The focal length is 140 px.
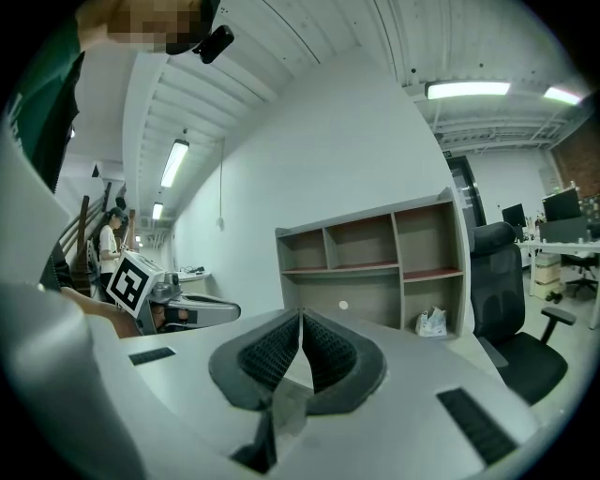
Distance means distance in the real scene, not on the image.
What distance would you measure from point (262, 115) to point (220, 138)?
0.920 metres

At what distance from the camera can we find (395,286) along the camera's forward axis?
597 mm

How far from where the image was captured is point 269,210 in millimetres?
1079

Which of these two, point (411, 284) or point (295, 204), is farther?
point (295, 204)

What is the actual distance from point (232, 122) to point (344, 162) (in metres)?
1.763

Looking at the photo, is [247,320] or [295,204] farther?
[295,204]

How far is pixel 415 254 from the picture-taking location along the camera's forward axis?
0.554 metres

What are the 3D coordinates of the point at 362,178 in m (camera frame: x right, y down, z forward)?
(0.330, -0.328, 0.693)

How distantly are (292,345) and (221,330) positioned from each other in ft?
0.169

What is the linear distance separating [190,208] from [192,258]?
96.9 centimetres

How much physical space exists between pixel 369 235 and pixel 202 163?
283.6 centimetres

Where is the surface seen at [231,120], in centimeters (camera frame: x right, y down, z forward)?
(-91.3, -156.3, 142.1)

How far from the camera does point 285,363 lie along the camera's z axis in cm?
7.8

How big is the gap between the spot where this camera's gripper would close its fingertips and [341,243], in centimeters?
69.1

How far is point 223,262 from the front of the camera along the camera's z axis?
59.04 inches

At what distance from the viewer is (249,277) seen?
1.221m

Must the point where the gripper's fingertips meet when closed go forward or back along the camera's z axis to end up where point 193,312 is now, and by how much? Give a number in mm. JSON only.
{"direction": "forward", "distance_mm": 49}

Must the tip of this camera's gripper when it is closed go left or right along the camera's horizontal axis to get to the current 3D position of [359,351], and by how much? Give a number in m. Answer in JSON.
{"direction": "right", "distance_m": 0.033}

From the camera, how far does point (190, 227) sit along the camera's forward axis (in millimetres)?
2277

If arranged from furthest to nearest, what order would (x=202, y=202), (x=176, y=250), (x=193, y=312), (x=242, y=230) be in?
(x=176, y=250)
(x=202, y=202)
(x=242, y=230)
(x=193, y=312)

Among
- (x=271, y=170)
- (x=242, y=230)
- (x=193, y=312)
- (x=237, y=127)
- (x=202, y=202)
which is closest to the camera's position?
(x=193, y=312)

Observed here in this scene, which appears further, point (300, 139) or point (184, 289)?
point (184, 289)

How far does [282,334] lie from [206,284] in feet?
7.577

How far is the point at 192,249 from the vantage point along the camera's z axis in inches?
86.55

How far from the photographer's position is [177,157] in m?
1.346

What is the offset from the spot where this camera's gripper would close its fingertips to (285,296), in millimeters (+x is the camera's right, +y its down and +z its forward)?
(-86, 291, 712)

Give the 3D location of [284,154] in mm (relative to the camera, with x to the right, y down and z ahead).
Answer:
(-126, -662, 997)
